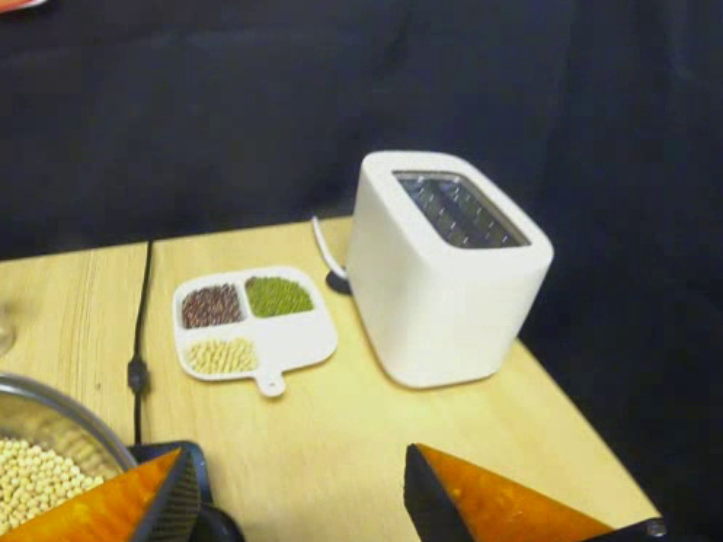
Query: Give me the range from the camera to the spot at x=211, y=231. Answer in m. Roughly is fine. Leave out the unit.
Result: 0.63
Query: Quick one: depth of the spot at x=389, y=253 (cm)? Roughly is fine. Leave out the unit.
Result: 39
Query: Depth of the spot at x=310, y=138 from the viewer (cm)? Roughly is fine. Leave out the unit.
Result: 59
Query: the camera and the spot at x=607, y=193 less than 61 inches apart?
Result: yes
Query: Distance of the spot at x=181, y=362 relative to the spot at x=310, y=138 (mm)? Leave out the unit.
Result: 368
